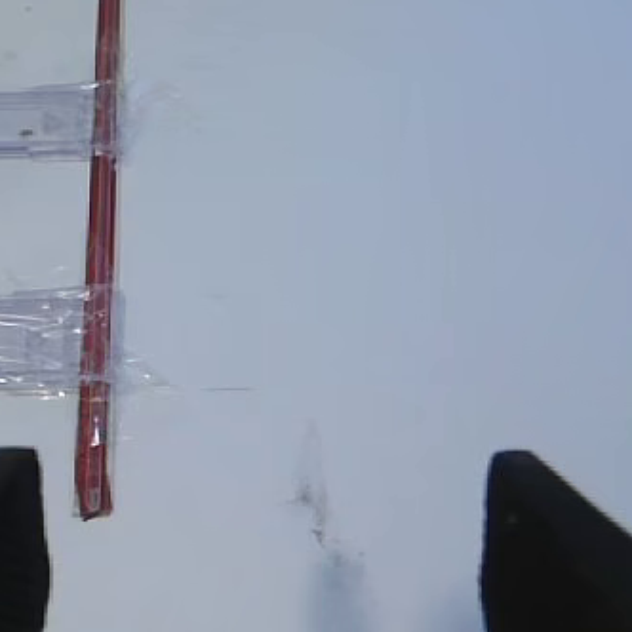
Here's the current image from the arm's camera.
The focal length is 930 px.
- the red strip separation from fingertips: 19.2 cm.
